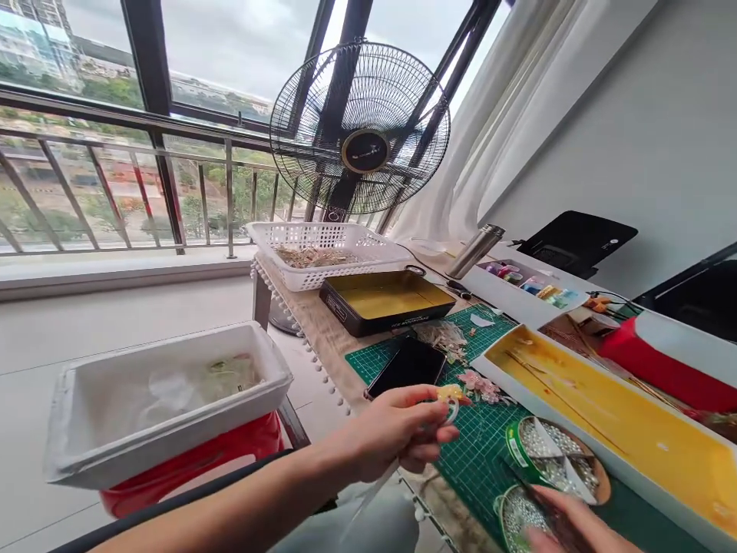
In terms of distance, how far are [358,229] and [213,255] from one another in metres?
1.177

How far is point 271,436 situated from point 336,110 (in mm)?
1872

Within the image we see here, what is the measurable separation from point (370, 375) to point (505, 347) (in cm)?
29.4

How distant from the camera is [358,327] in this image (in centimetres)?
40.0

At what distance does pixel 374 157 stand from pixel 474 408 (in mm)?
1125

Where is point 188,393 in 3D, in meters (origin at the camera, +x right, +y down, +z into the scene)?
(-0.302, 0.260, 0.376)

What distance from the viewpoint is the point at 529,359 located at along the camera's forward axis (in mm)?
502

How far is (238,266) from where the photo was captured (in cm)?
115.9

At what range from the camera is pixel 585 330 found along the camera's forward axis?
2.333ft

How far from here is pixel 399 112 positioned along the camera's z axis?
1.462 meters

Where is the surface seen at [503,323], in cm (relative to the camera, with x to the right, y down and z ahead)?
(31.4, 14.8, 60.3)

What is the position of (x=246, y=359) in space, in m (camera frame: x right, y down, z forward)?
(-0.294, 0.267, 0.555)

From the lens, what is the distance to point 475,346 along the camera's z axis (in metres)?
0.497

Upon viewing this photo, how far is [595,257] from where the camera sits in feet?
6.269

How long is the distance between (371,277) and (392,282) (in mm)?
56

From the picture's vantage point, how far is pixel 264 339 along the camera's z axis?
473 mm

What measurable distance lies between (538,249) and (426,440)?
237.9 cm

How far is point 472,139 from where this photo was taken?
1.737 metres
